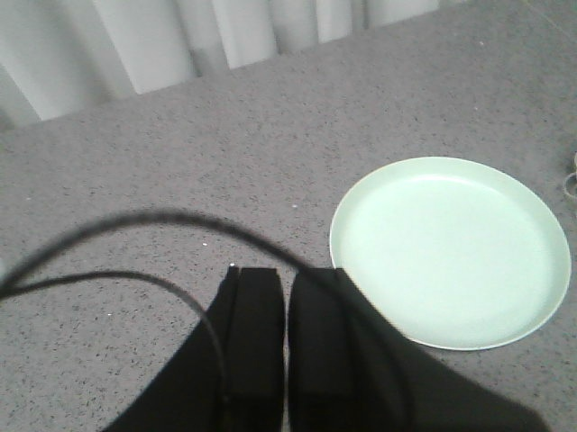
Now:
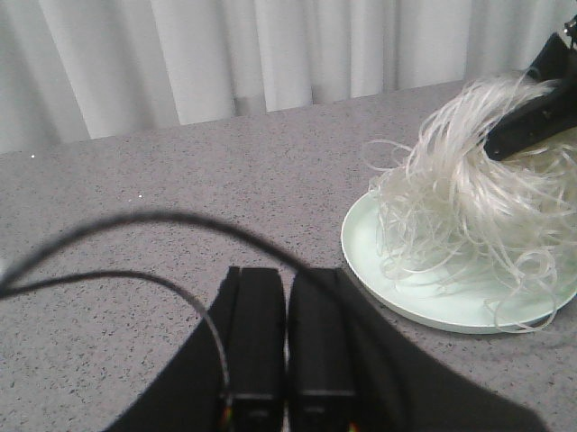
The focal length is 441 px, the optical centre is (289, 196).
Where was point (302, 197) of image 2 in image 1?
[283, 189]
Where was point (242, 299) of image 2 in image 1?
on the gripper
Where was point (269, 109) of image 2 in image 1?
[231, 64]
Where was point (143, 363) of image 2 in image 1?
hidden
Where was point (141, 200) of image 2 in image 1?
[115, 203]
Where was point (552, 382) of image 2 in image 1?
[532, 391]
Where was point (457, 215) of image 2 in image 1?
moved
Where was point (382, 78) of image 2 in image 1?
[352, 17]
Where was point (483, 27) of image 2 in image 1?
out of view
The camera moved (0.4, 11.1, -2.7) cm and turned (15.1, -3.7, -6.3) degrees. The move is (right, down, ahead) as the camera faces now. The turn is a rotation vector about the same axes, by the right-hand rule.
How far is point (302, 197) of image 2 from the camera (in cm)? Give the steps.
Match in image 1: (283, 189)
Lens distortion: small
Corrected for the turn = (283, 189) rotated by (-15.1, 3.7, 6.3) degrees = (306, 308)
Parallax in y = 308 - 197 = 111 px
Pixels from centre = 308 - 196 = 112 px
Depth = (focal length * move down - pixels from centre * move ahead) / parallax = (441 * 11.1 - 112 * (-2.7)) / 111 = (4895.1 - (-302.4)) / 111 = 5197.5 / 111 = 46.8 cm
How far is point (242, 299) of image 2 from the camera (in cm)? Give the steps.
Match in image 1: it moves with the camera, so can't triangulate
Estimated depth ≈ 9.8 cm
